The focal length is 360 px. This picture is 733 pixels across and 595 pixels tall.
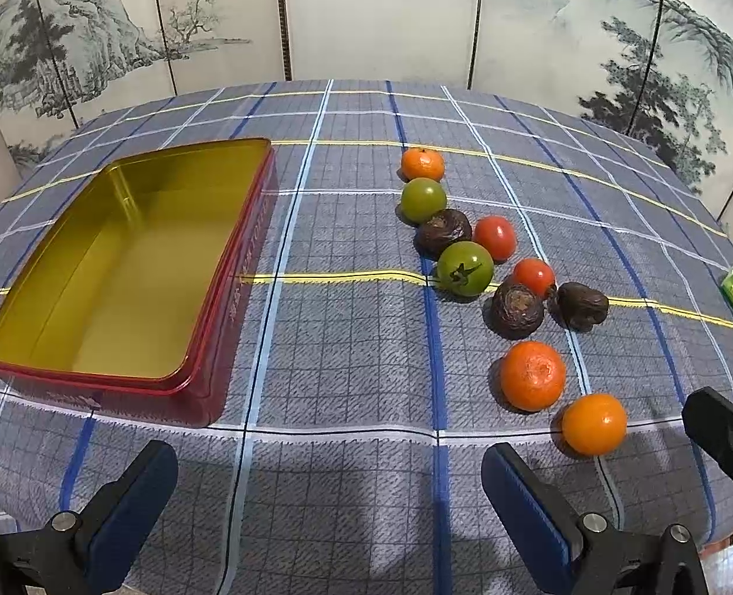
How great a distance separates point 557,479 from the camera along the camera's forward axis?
0.155 m

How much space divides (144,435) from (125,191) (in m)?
0.262

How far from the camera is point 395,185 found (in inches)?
12.70

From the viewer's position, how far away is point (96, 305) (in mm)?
214

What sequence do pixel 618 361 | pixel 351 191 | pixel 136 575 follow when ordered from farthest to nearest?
pixel 351 191 → pixel 618 361 → pixel 136 575

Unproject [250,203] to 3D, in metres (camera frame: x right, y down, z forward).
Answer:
(-0.073, -0.062, 0.218)

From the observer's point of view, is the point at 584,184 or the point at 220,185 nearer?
the point at 220,185

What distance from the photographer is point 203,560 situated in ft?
0.392

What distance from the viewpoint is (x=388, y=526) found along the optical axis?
13.7 cm

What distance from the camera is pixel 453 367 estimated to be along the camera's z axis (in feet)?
0.654

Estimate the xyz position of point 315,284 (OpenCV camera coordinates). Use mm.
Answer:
(-34, -9, 235)

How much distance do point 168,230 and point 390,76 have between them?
0.834m

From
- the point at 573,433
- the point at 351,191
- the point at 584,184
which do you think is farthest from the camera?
the point at 584,184

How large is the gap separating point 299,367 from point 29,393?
0.630 feet

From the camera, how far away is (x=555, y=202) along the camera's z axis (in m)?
0.336

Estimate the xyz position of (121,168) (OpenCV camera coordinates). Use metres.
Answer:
(-0.235, -0.136, 0.278)

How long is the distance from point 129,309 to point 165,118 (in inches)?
17.39

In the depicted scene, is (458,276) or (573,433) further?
(458,276)

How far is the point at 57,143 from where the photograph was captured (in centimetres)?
101.2

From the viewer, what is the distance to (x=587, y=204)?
346 millimetres

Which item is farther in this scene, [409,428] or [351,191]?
[351,191]

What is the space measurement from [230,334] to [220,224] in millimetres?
130

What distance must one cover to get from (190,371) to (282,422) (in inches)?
2.23
